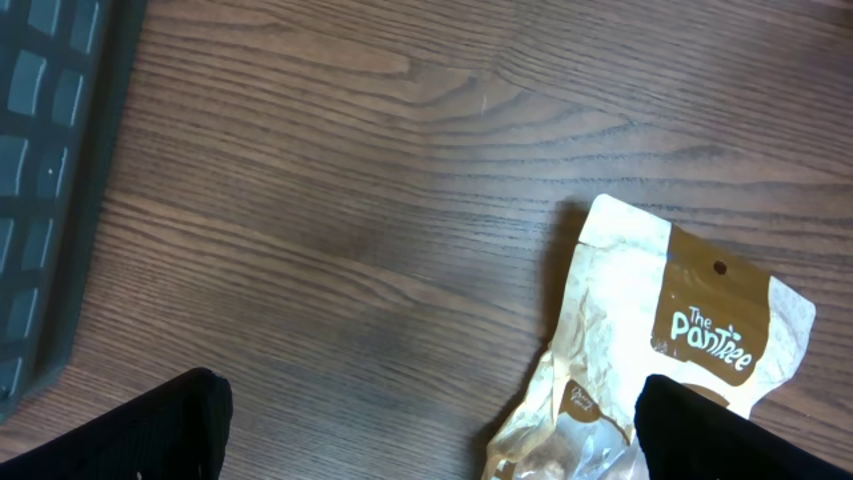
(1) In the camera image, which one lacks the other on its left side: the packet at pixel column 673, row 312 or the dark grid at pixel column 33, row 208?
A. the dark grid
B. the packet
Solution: A
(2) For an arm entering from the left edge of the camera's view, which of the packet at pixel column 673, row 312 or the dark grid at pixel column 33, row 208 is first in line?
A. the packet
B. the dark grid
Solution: B
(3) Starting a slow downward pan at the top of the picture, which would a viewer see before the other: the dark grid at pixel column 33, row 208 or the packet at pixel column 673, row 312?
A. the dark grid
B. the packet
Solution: A
